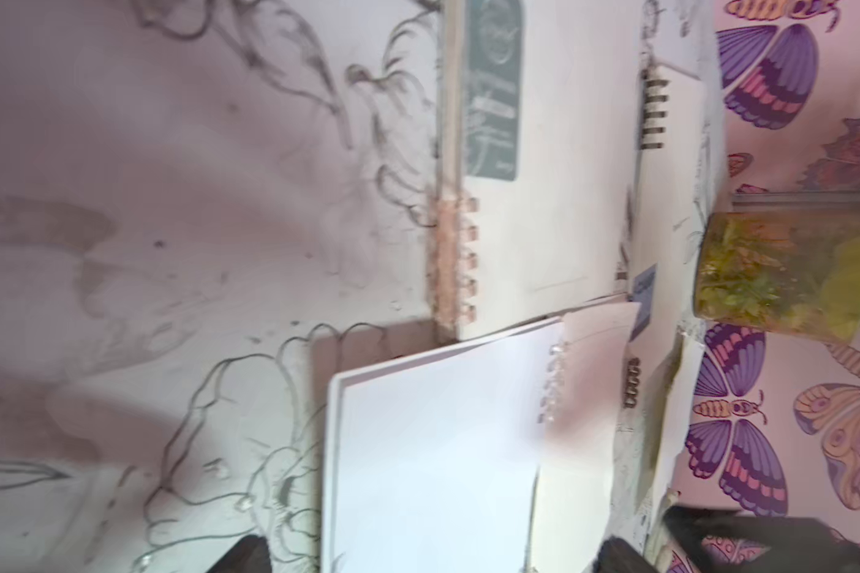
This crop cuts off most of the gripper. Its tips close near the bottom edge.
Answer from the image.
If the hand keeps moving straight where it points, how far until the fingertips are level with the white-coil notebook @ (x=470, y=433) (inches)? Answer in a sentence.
The remaining forward travel before the fingers are even with the white-coil notebook @ (x=470, y=433) is 3.2 inches.
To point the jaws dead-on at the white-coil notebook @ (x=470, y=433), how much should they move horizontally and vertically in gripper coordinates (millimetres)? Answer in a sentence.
The in-plane displacement from the gripper axis to the white-coil notebook @ (x=470, y=433) amounts to 15 millimetres right and 34 millimetres down.
